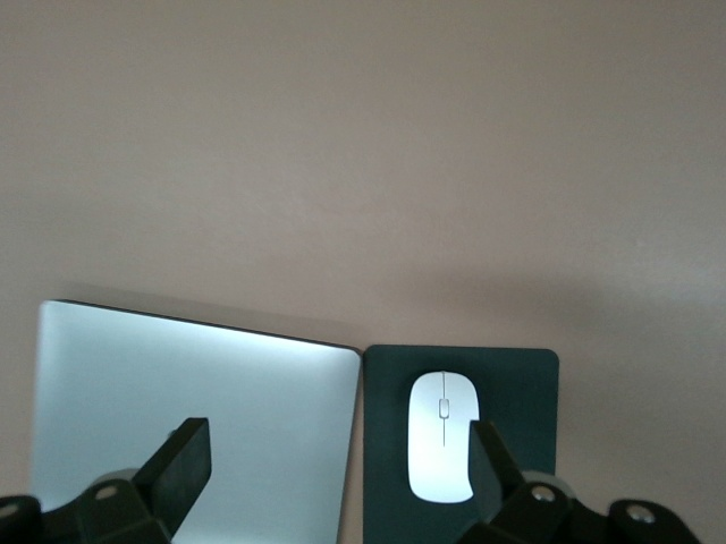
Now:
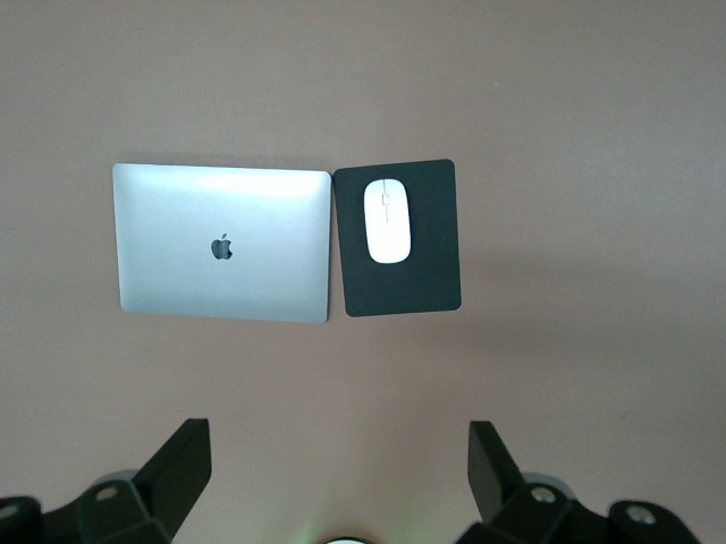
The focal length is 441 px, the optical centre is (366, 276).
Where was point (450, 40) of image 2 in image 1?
[570, 168]
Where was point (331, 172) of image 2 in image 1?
[362, 350]
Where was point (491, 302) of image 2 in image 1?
out of view
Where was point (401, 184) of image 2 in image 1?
[470, 382]
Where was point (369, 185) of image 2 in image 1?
[419, 378]
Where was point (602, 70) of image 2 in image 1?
out of view
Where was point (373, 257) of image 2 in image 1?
[414, 490]
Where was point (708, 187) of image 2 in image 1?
out of view
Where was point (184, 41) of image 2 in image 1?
[166, 137]
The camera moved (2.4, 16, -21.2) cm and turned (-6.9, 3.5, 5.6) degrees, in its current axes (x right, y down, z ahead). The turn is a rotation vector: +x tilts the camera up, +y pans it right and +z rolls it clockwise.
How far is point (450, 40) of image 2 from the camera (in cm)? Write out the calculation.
Match in image 1: (570, 168)
Lens distortion: small
With the camera's turn undone = (570, 168) rotated by (6.9, -3.5, -5.6) degrees = (531, 95)
Shift in x = 531 - 450 = 81 px
Pixels from centre = 531 - 366 = 165 px
Depth = (focal length * move right - pixels from centre * move ahead) / shift = (441 * 2.4 - 165 * (-21.2)) / 81 = (1058.4 - (-3498)) / 81 = 4556.4 / 81 = 56.3 cm
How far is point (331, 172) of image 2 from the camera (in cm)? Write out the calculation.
Match in image 1: (362, 350)
Lens distortion: small
With the camera's turn undone = (362, 350) rotated by (6.9, -3.5, -5.6) degrees = (340, 298)
Shift in y = 298 - 172 = 126 px
Pixels from centre = 298 - 276 = 22 px
Depth = (focal length * move down - pixels from centre * move ahead) / shift = (441 * 16 - 22 * (-21.2)) / 126 = (7056 - (-466.4)) / 126 = 7522.4 / 126 = 59.7 cm
